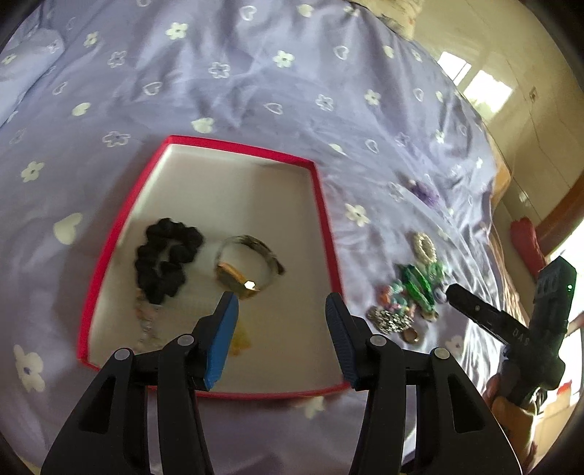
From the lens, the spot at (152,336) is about 14.3 cm away.
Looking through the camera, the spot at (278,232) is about 24.8 cm away.
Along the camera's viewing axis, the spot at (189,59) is 30.8 cm out.
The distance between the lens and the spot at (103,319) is 13.2 cm.
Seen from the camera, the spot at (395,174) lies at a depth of 45.8 cm.
